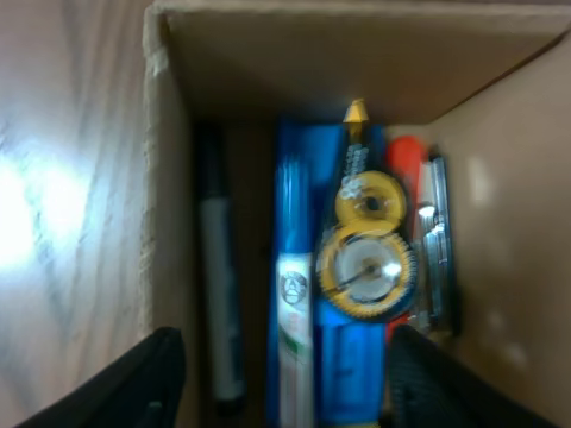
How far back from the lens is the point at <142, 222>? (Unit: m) approx. 0.195 m
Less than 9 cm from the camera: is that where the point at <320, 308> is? no
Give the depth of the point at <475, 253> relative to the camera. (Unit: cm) approx. 18.4 cm
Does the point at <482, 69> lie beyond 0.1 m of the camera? yes
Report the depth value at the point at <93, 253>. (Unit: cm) approx. 19.0 cm
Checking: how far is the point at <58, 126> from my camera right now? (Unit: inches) approx. 7.6 in
